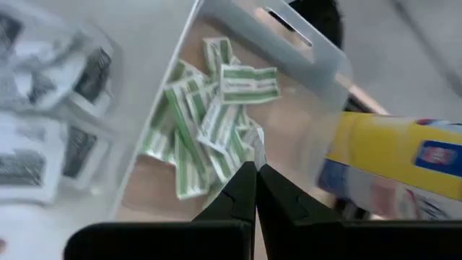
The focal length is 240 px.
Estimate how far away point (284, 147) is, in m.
0.277
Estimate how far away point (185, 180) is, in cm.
20.2
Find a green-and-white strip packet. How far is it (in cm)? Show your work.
Location: (249, 87)
Opposite edges: (250, 66), (250, 103)
Size in pixels = 103 − 66 = 37 px
True size ≈ 3.4 cm
Depth = focal length × true size / size in pixels = 240 × 3.4 / 37 = 22.1 cm
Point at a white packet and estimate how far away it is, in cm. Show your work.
Location: (34, 134)
Opposite edges: (29, 200), (34, 115)
Size in pixels = √((34 − 29)² + (200 − 115)²) = 85 px
True size ≈ 5.5 cm
Depth = focal length × true size / size in pixels = 240 × 5.5 / 85 = 15.5 cm
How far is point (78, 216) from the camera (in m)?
0.173
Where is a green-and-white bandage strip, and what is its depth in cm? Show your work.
Location: (219, 122)
Opposite edges: (209, 146), (227, 105)
Size in pixels = √((227 − 209)² + (146 − 105)²) = 45 px
True size ≈ 4.0 cm
Depth = focal length × true size / size in pixels = 240 × 4.0 / 45 = 21.3 cm
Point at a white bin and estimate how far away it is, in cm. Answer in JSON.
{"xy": [156, 29], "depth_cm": 18.1}
